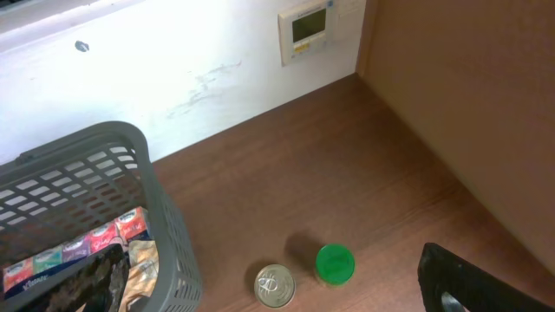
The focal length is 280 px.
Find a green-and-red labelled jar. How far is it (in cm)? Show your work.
Location: (334, 258)
Endpoints: (335, 244), (335, 286)
Size in pixels = 286 − 244 = 42 px
Physical size ≈ 6.7 cm
Depth = focal length × physical size ÷ size in pixels = 280 × 6.7 ÷ 42 = 44.7 cm
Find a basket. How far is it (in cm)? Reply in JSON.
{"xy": [80, 180], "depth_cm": 46.5}
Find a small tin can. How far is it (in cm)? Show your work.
Location: (274, 282)
Endpoints: (254, 286), (295, 286)
Size in pixels = 295 − 254 = 41 px
Physical size ≈ 7.5 cm
Depth = focal length × physical size ÷ size in pixels = 280 × 7.5 ÷ 41 = 51.2 cm
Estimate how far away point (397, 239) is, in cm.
56.7
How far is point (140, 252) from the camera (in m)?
0.53
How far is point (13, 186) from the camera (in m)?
0.42
